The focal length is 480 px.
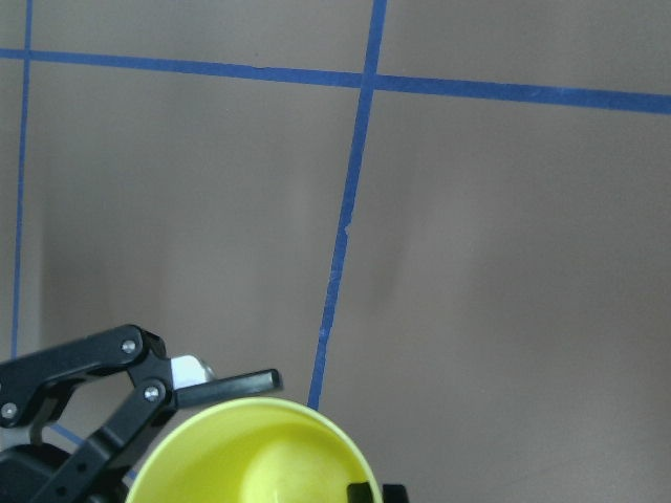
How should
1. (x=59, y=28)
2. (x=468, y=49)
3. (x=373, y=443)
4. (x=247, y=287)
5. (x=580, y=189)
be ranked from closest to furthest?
1. (x=580, y=189)
2. (x=468, y=49)
3. (x=373, y=443)
4. (x=247, y=287)
5. (x=59, y=28)

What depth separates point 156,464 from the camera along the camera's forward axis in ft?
0.55

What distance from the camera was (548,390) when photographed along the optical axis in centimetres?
30.0

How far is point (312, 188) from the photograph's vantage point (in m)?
0.36

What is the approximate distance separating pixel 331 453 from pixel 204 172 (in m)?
0.28

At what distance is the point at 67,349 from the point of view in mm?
199

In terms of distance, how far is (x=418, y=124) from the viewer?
321 millimetres

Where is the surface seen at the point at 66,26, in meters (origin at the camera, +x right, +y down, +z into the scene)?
(-0.265, -0.220, 0.474)

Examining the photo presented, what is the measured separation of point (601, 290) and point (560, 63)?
5.29 inches

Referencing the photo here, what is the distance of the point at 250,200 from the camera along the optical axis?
392 millimetres

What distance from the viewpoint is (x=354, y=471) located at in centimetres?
19.1

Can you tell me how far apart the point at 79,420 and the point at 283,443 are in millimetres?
428

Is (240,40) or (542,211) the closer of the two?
(542,211)

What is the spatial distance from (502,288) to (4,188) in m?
0.55

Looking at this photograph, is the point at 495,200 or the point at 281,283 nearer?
the point at 495,200

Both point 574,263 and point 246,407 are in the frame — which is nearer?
point 246,407

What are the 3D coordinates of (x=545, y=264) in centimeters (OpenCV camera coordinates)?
(12.8, 0.9, 29.4)

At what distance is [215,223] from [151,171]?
0.09m

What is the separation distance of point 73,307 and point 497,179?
0.45 metres

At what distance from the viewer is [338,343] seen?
36.7 centimetres

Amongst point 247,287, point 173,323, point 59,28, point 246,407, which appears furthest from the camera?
point 59,28

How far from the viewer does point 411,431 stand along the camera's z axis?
34.5cm

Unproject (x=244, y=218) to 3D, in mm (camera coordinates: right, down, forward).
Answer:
(-74, -26, 395)
